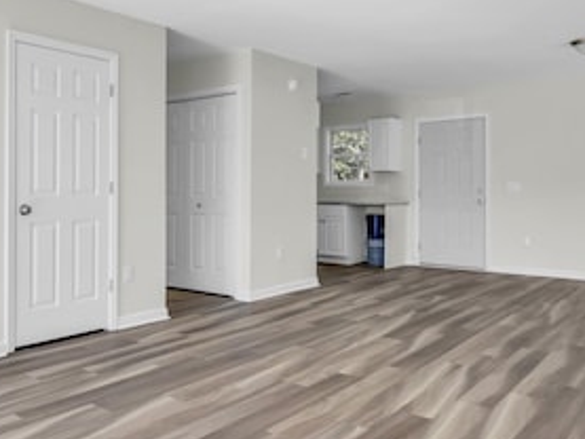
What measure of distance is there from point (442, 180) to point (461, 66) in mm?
1979

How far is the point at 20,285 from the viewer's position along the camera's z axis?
378 cm

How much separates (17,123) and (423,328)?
3.31m

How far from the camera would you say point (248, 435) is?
260 centimetres

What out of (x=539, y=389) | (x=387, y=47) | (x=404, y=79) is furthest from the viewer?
(x=404, y=79)

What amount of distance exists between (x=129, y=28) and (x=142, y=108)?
2.05 ft

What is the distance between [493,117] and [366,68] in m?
2.12

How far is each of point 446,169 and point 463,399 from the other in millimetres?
5396

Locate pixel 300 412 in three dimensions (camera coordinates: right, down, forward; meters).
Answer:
(0.03, 0.92, 2.88)

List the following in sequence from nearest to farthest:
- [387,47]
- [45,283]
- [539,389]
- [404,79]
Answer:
[539,389]
[45,283]
[387,47]
[404,79]

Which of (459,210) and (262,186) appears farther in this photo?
(459,210)

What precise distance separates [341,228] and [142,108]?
14.7 feet

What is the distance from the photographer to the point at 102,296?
171 inches

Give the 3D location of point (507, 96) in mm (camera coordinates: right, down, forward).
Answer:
(2686, -1582, 7617)

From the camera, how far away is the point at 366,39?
5.30 m

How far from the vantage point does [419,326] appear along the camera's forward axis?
186 inches

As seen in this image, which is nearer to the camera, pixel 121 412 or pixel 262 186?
pixel 121 412

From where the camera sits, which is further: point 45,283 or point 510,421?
point 45,283

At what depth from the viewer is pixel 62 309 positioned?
159 inches

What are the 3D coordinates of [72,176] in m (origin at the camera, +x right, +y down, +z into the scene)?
(-1.59, -0.31, 4.05)

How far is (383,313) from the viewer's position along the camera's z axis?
5146 millimetres

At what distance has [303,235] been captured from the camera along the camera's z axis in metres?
6.29

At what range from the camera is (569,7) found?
14.6 feet
